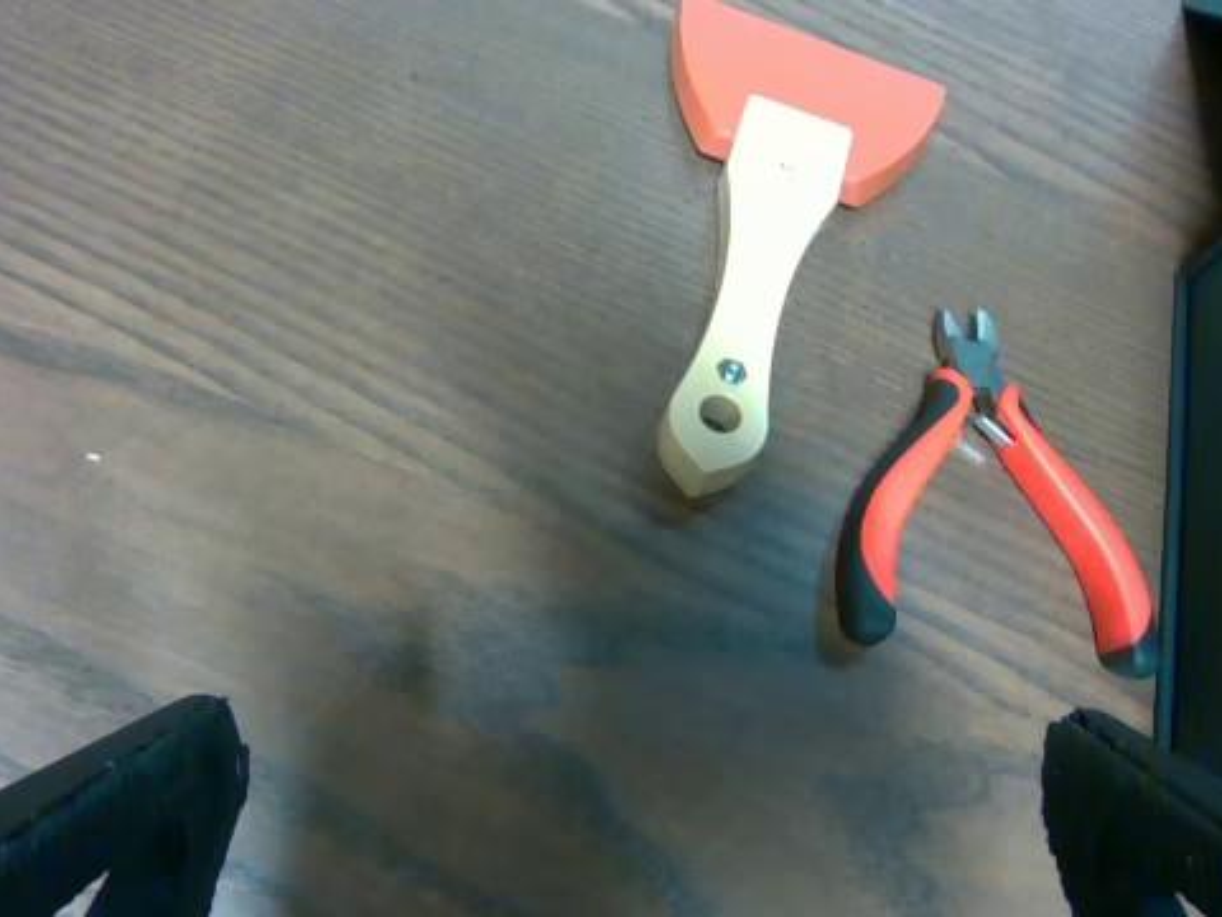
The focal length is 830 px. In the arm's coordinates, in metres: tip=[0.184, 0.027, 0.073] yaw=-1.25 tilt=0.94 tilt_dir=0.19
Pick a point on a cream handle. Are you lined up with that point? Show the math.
Cream handle: at (790, 149)
Spot straight below the gripper: (565, 811)
Offset right in the picture ~ 0.053 m
Offset up in the picture ~ 0.178 m
Picture right, in the arm's axes = (cos(yaw), sin(yaw)) = (cos(-1.25), sin(-1.25)) = (0.315, -0.949)
Picture up, in the arm's axes = (-sin(yaw), cos(yaw)) = (0.949, 0.315)
Move = offset right * picture right + offset up * picture up = 0.053 * (0.315, -0.949) + 0.178 * (0.949, 0.315) = (0.186, 0.006) m
Target = tip + move = (0.184, 0.027) + (0.186, 0.006) = (0.370, 0.033) m
Length of the move = sqrt(0.186**2 + 0.006**2) = 0.186 m
Lined up (within 0.02 m)? 0.186 >= 0.02, so no
